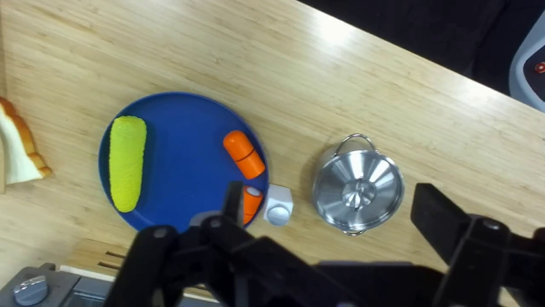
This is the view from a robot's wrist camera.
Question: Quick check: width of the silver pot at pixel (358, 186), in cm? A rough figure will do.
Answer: 13 centimetres, roughly.

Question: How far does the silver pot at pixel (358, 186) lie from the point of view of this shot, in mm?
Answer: 414 millimetres, roughly.

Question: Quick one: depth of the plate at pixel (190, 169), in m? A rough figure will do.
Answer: Depth: 0.47 metres.

